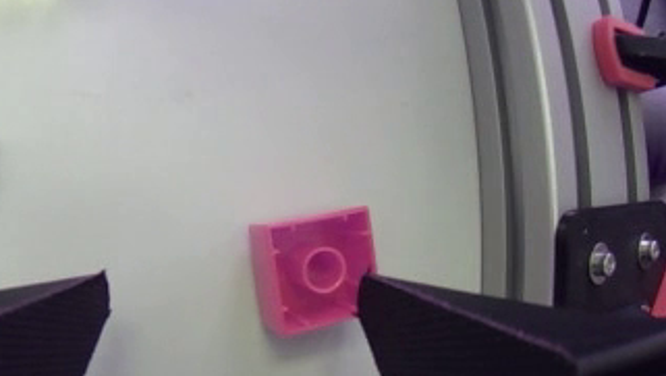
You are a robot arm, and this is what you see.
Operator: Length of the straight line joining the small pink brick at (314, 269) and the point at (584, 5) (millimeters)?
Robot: I get 152 mm.
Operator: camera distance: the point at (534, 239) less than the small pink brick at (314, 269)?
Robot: Nope.
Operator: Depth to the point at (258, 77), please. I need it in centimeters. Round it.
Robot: 15 cm from the camera.
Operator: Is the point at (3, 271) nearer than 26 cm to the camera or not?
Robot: Yep.
